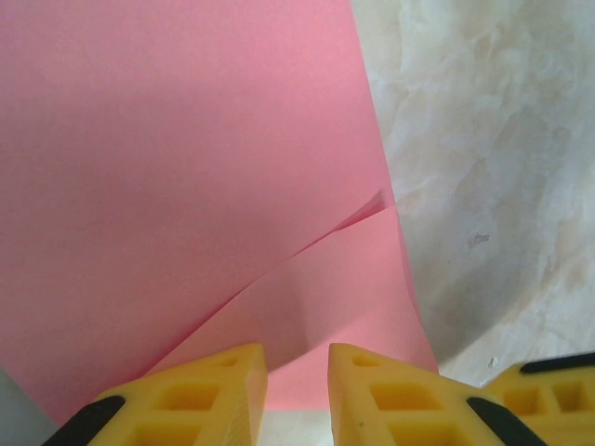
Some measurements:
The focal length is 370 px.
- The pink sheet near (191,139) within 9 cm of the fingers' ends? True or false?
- True.
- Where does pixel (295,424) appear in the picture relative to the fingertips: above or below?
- Below.
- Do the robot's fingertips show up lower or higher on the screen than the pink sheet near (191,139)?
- Lower.
